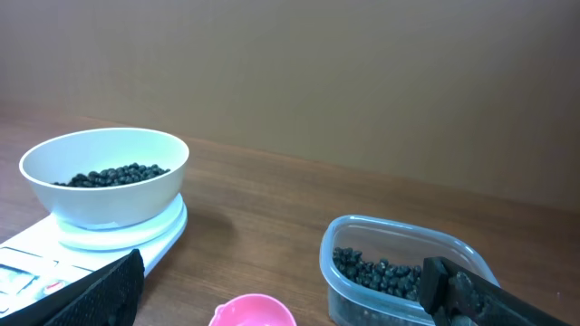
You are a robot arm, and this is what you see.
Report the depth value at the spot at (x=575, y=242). 18.5 inches
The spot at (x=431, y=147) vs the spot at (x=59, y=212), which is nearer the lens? The spot at (x=59, y=212)
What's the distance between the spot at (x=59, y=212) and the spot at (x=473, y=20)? 24.4 inches
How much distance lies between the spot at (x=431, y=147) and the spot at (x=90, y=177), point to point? 22.4 inches
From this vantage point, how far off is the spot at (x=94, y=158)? 15.4 inches
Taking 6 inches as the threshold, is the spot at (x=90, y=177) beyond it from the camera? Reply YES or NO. YES
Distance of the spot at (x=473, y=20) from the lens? 18.4 inches
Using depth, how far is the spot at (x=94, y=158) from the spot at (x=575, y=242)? 29.2 inches
